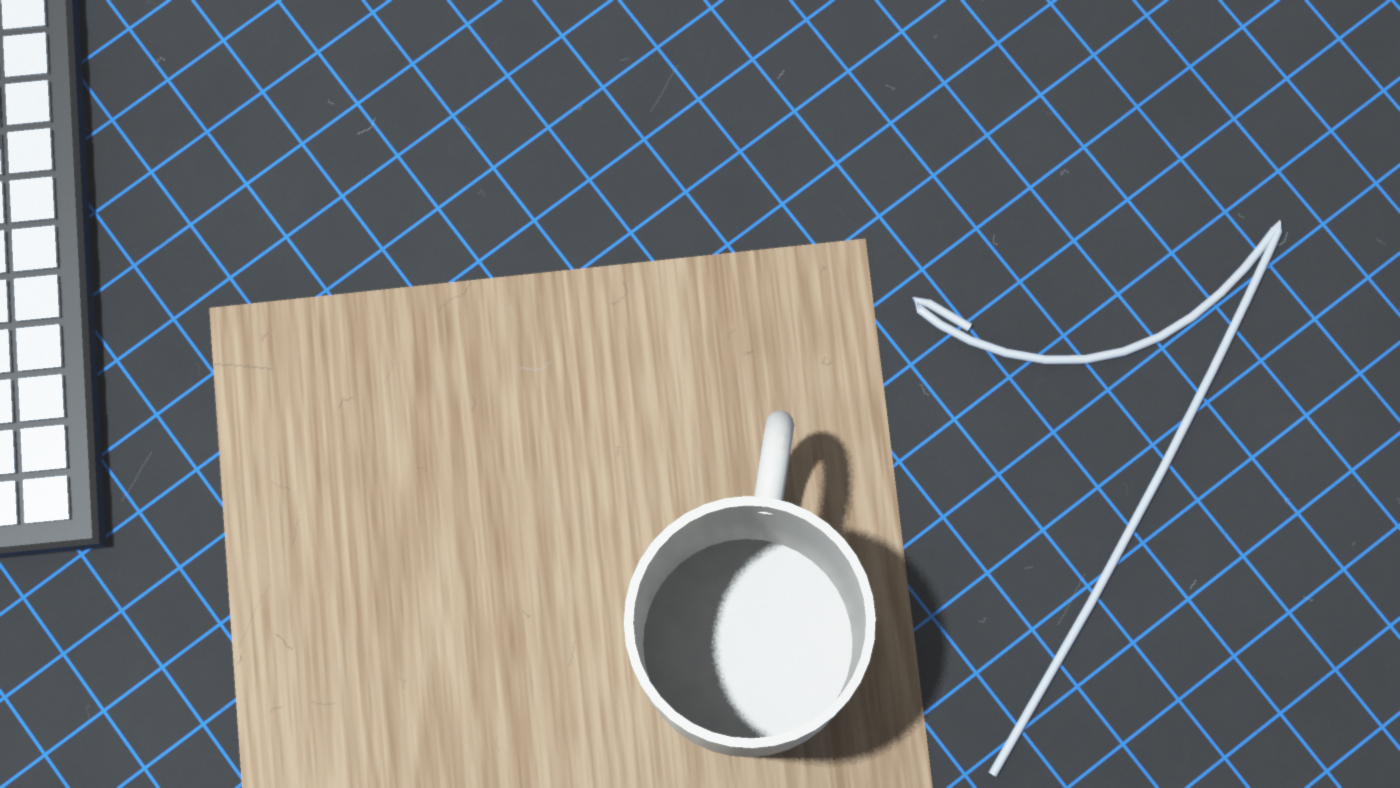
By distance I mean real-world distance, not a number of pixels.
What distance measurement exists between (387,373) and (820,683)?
199 millimetres

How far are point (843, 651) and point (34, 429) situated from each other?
1.011ft

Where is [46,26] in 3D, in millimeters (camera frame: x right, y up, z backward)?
(-249, 140, -894)

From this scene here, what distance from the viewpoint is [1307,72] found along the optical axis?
2.952 ft

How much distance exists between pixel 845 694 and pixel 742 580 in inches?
4.20

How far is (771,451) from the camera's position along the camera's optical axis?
79.2 cm

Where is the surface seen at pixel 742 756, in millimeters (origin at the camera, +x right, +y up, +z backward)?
(15, -131, -851)

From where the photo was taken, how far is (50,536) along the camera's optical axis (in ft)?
2.817

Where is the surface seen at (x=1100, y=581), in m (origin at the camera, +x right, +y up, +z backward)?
(0.147, -0.069, -0.861)

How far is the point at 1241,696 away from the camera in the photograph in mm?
856

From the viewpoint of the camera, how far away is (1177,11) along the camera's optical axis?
90.5 centimetres

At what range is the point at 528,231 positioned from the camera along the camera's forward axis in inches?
35.11

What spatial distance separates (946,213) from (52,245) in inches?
13.23

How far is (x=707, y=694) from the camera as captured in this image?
0.854 m

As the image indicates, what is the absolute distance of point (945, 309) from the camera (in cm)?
88.1

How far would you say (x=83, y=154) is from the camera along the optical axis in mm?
893

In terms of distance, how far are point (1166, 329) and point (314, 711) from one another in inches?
13.63

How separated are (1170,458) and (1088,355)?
49mm
